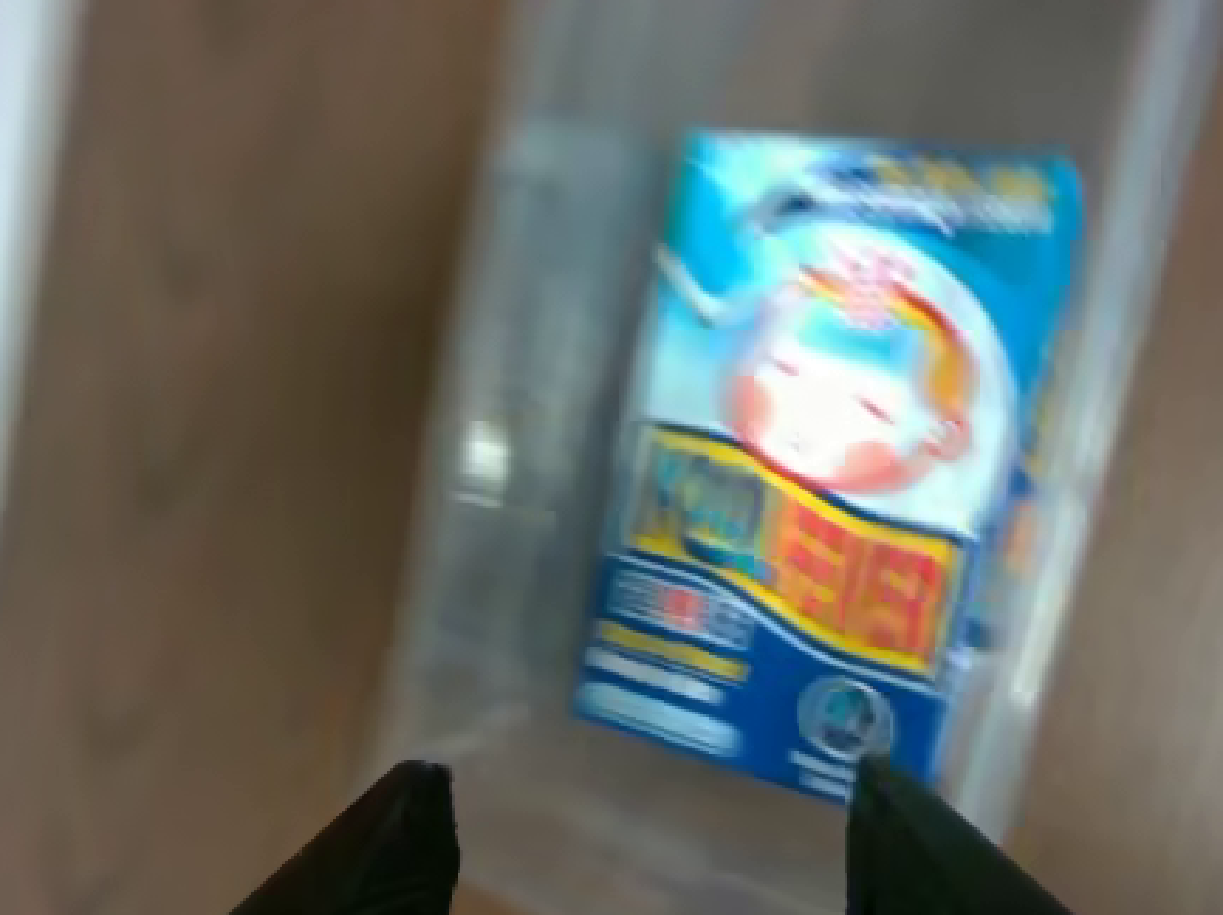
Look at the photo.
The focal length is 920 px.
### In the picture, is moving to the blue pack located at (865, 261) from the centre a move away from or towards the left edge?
Away from.

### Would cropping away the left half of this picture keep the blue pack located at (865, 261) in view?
Yes.

